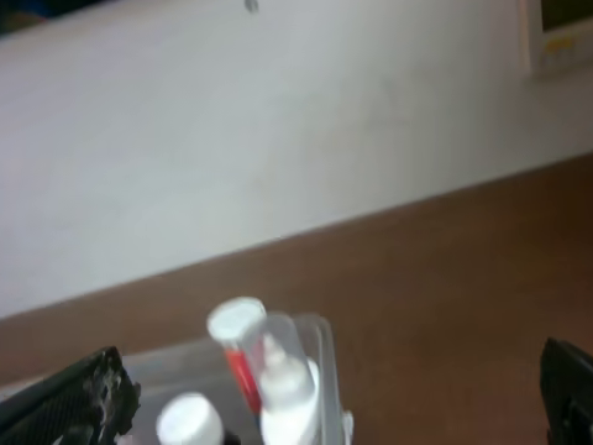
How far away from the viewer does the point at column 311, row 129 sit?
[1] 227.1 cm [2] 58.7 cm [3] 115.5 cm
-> [2]
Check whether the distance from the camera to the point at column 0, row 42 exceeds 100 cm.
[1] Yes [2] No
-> [2]
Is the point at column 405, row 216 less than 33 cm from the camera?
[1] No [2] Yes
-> [1]
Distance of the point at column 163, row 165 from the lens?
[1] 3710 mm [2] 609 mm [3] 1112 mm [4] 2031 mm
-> [2]
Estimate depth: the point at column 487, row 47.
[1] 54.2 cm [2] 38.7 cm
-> [1]
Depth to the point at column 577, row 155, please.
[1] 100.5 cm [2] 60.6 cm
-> [2]
